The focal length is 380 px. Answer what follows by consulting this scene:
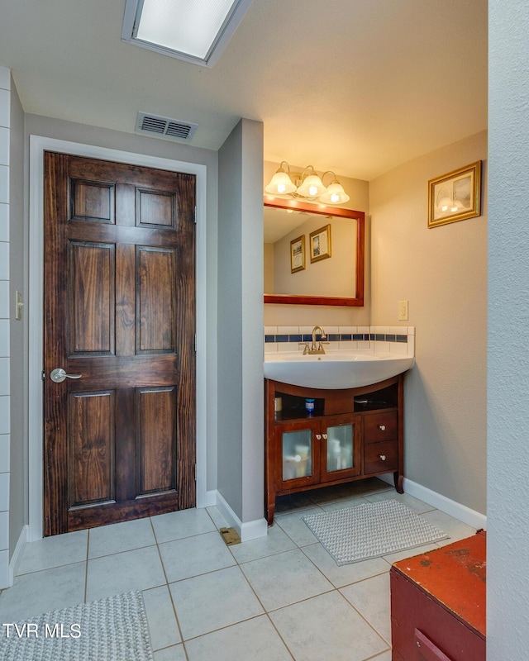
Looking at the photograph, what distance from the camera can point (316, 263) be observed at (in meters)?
2.62

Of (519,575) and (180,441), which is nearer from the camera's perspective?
(519,575)

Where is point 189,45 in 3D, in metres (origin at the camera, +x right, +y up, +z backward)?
(-0.29, 1.12, -1.47)

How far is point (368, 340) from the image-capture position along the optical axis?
2.84 metres

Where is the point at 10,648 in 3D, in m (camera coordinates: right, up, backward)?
(-0.88, -1.10, -1.31)

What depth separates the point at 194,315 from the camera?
7.57 feet

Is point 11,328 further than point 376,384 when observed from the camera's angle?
No

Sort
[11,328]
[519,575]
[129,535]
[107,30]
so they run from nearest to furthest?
[519,575] < [107,30] < [11,328] < [129,535]

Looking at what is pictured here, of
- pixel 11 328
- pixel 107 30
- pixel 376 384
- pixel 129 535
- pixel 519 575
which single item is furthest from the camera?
pixel 376 384

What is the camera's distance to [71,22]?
1.36 meters

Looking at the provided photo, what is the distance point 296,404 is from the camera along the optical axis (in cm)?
243

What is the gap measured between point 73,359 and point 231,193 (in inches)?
49.6

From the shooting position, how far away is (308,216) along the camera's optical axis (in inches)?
102

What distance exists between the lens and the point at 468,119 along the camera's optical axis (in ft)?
6.47

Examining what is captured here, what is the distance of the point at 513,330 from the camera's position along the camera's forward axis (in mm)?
705

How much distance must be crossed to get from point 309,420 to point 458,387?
35.1 inches

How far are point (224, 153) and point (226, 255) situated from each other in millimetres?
628

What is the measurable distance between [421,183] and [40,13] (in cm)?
211

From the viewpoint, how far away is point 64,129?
6.59ft

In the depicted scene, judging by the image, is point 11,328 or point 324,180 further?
point 324,180

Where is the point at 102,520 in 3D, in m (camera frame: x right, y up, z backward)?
(-0.91, -1.06, -2.11)

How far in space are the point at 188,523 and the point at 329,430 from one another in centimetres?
97

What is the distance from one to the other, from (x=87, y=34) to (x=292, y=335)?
71.8 inches
